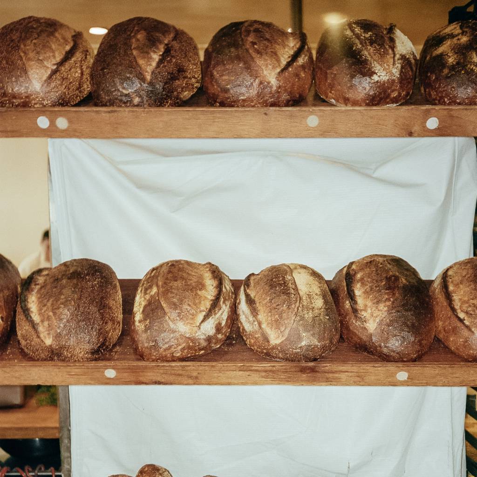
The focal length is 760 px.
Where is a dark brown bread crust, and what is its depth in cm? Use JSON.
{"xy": [256, 65], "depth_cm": 160.3}
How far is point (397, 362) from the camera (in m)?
1.62
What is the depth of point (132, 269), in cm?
191.6
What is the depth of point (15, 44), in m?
1.61
